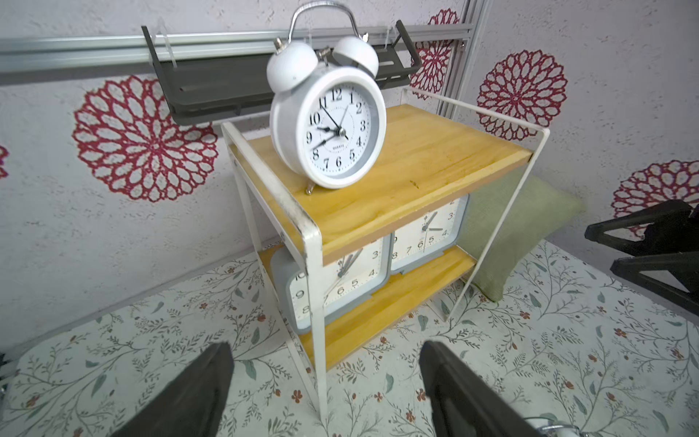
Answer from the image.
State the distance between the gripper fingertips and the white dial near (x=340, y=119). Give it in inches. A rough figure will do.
6 inches, roughly.
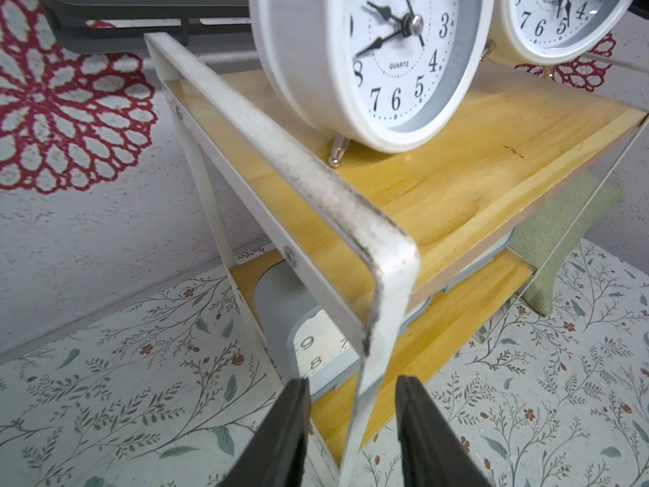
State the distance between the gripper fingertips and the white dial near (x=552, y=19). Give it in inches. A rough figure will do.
9 inches, roughly.
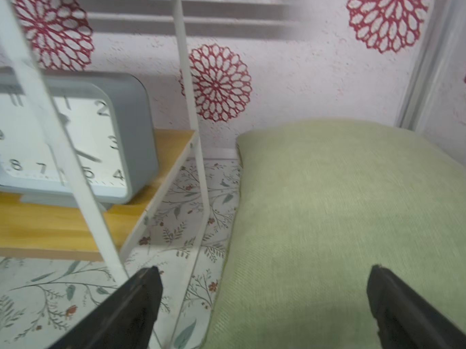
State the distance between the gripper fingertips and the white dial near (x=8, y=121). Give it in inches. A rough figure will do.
10 inches, roughly.
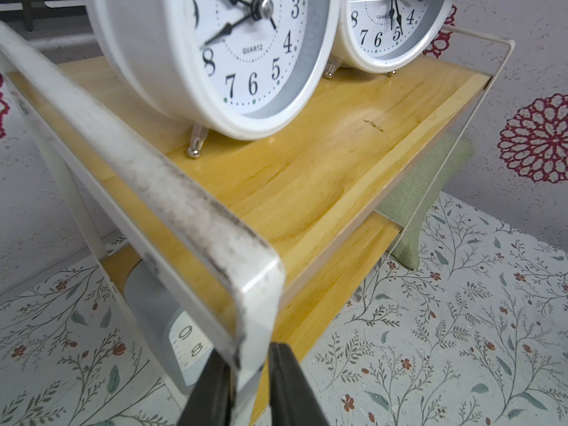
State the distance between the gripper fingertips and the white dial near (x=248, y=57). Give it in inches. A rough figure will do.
4 inches, roughly.
